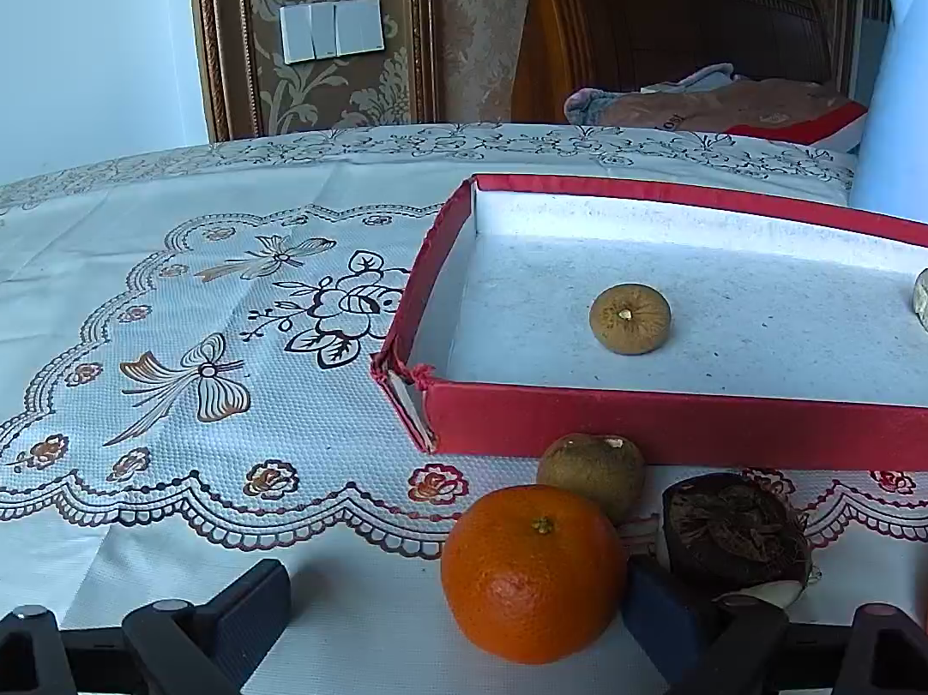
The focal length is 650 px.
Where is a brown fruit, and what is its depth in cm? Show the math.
Position in the image: (631, 319)
Opposite edges: (589, 319), (670, 319)
Apparent span = 670 − 589 = 81 px
Actual span ≈ 3.1 cm
Distance from the camera = focal length × actual span ÷ apparent span = 650 × 3.1 ÷ 81 = 24.9 cm
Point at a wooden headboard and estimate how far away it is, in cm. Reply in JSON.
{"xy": [626, 9], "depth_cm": 114.5}
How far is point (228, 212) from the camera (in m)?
0.41
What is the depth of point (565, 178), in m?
0.32
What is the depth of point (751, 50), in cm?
154.8
